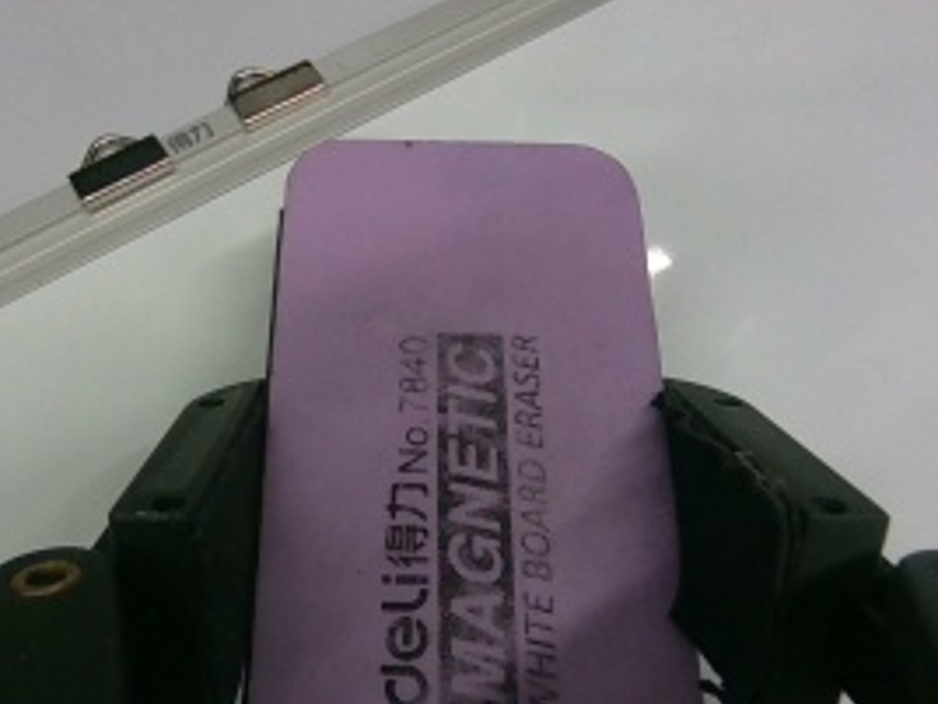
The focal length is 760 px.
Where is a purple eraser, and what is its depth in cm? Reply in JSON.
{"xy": [477, 702], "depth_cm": 7.5}
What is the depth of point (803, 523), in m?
0.06
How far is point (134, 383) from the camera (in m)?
0.13
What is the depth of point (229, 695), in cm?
7.3
